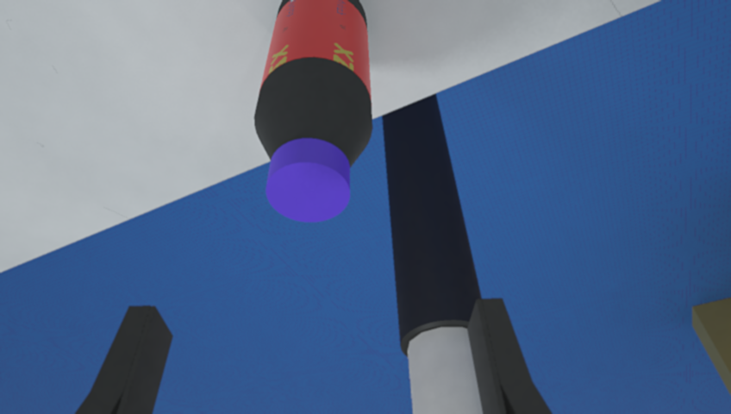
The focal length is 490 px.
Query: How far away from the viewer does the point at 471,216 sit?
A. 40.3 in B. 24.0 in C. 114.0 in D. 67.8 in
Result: D
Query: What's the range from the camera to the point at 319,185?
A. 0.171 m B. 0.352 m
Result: A
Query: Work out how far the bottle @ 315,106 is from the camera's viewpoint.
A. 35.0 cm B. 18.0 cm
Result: B
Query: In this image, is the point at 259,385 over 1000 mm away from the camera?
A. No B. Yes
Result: B
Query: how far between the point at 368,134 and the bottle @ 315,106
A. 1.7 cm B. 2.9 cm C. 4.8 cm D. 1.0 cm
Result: B
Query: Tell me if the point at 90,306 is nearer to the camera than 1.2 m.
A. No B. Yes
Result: A
